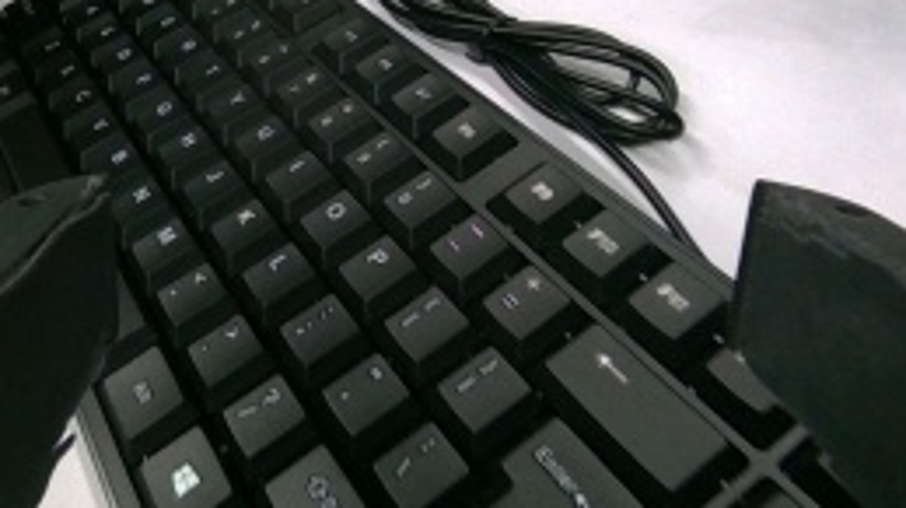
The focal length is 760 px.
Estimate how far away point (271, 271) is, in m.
0.180
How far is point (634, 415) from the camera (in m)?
0.137
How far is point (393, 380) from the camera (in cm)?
15.4
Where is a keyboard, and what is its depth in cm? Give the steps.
Position in the image: (425, 387)
Edge pixels: (110, 491), (608, 186)
Size in pixels = √((608 − 110)² + (491 − 186)²) = 584 px
Real size ≈ 12.8 cm
Depth = focal length × real size ÷ size in pixels = 760 × 12.8 ÷ 584 = 16.7 cm
